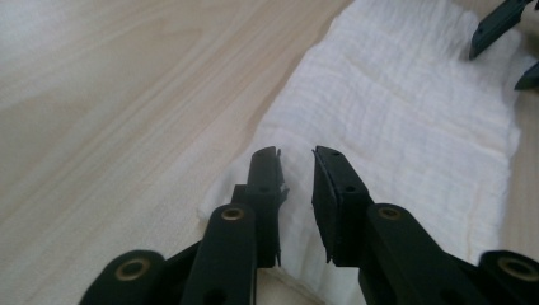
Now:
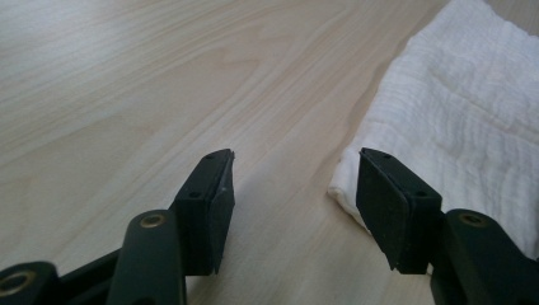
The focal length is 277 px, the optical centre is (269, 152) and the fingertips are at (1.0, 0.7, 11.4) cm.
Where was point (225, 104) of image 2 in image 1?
[166, 77]
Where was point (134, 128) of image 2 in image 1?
[65, 107]
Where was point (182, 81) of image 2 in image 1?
[118, 55]
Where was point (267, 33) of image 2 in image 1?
[210, 2]
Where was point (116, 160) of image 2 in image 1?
[47, 141]
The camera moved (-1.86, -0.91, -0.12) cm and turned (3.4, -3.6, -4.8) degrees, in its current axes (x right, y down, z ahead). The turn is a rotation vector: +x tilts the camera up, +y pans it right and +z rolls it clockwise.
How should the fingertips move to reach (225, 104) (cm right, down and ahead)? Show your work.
Same point in image 1: (166, 77)
Lens distortion: small
With the camera's turn undone = (166, 77) rotated by (-3.4, 3.6, 4.8) degrees = (192, 88)
Shift in x = 192 - 225 = -33 px
Pixels from centre = 192 - 269 = -77 px
Depth = (focal length * move right - pixels from centre * move ahead) / shift = (277 * (-1.86) - (-77) * (-0.12)) / (-33) = (-515.22 - 9.24) / (-33) = -524.46 / (-33) = 15.9 cm
Right of the camera = (x - centre x) * depth / focal length = (225 - 269) * 15.9 / 277 = -2.5 cm
Down from the camera = (y - centre y) * depth / focal length = (104 - 152) * 15.9 / 277 = -2.8 cm
From the fingertips = (right, down, depth) - fingertips = (-2.5, -2.8, 15.9) - (1.0, 0.7, 11.4) = (-3.5, -3.5, 4.5) cm
Between the fingers? no
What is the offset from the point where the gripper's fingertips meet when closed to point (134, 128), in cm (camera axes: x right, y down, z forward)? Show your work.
Same point in image 1: (65, 107)
Lens distortion: small
With the camera's turn undone = (65, 107) rotated by (-3.4, 3.6, 4.8) degrees = (96, 110)
Shift in x = 96 - 134 = -38 px
Pixels from centre = 96 - 269 = -173 px
Depth = (focal length * move right - pixels from centre * move ahead) / shift = (277 * (-1.86) - (-173) * (-0.12)) / (-38) = (-515.22 - 20.76) / (-38) = -535.98 / (-38) = 14.1 cm
Right of the camera = (x - centre x) * depth / focal length = (134 - 269) * 14.1 / 277 = -6.9 cm
Down from the camera = (y - centre y) * depth / focal length = (128 - 152) * 14.1 / 277 = -1.2 cm
From the fingertips = (right, down, depth) - fingertips = (-6.9, -1.2, 14.1) - (1.0, 0.7, 11.4) = (-7.9, -1.9, 2.7) cm
Between the fingers? no
